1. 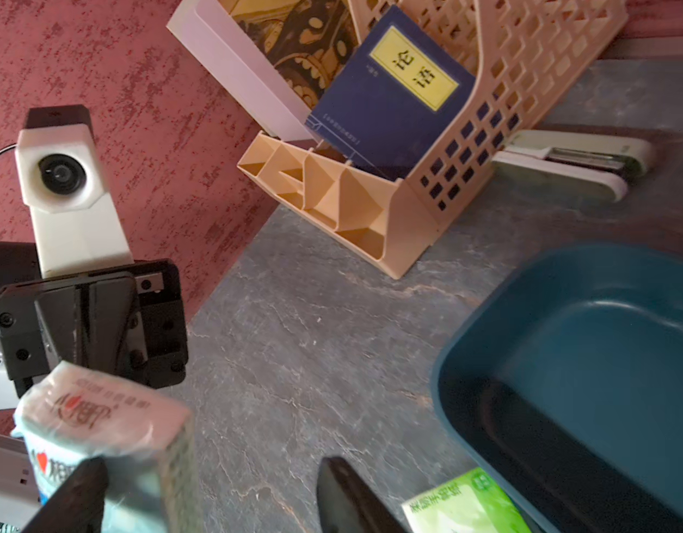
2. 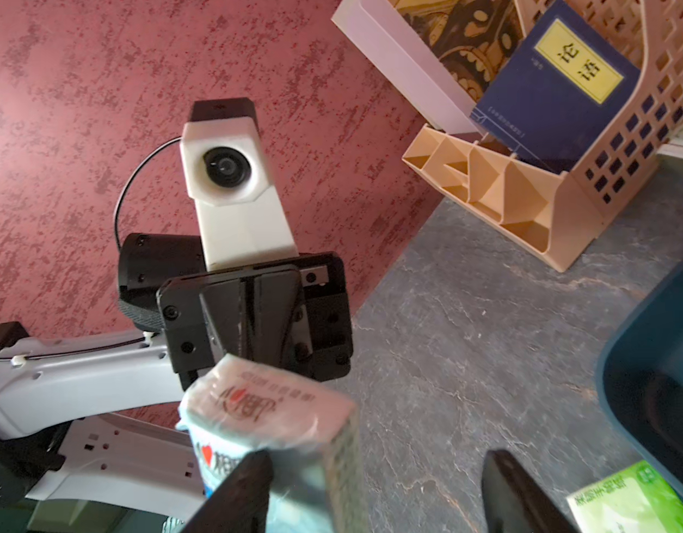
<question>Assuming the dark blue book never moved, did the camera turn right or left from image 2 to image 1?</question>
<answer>right</answer>
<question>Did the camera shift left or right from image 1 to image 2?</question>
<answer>left</answer>
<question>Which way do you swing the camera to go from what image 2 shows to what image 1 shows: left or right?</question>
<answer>right</answer>
